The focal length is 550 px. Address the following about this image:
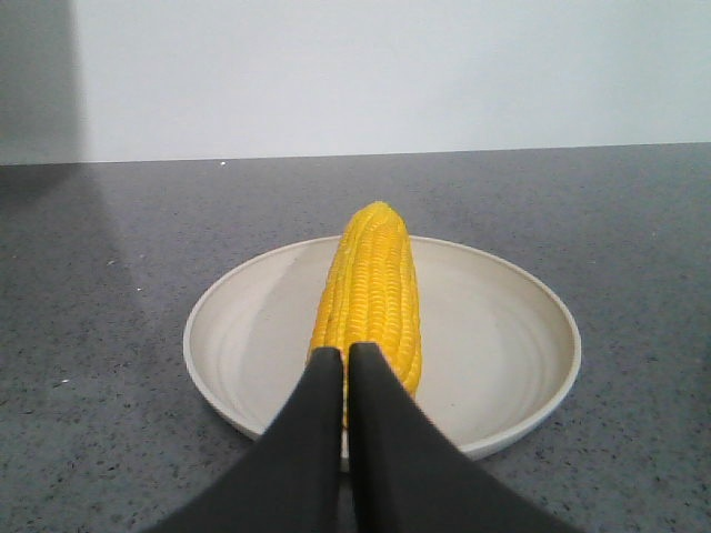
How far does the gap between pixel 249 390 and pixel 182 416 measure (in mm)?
32

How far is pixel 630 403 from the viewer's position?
25.4 centimetres

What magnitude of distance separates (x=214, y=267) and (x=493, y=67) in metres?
0.405

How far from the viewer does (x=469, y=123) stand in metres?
0.641

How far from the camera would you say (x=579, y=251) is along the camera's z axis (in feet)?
1.299

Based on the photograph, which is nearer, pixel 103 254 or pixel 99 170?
pixel 103 254

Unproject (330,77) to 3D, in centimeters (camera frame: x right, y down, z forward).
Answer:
(-1.1, -18.6, 61.2)

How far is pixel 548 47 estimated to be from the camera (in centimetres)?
60.5

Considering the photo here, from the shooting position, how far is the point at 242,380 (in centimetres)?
26.7

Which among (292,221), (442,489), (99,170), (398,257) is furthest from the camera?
(99,170)

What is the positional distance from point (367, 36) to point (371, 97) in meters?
0.065

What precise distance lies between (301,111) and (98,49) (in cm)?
22.2

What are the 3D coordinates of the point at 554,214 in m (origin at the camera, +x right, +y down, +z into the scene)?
(0.179, -0.025, 0.461)

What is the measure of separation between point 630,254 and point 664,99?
1.137 ft

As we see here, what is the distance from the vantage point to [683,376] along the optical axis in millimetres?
270

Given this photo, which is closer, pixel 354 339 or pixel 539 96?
pixel 354 339

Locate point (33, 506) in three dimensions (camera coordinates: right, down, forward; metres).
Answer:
(-0.117, 0.100, 0.212)

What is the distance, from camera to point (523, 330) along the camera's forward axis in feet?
0.938

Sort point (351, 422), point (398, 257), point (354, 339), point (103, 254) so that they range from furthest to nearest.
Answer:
1. point (103, 254)
2. point (398, 257)
3. point (354, 339)
4. point (351, 422)

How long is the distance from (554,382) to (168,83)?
520mm

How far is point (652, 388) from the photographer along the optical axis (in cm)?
26.3

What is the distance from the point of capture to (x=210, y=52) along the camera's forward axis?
0.595 metres

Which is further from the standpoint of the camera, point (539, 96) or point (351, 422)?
point (539, 96)
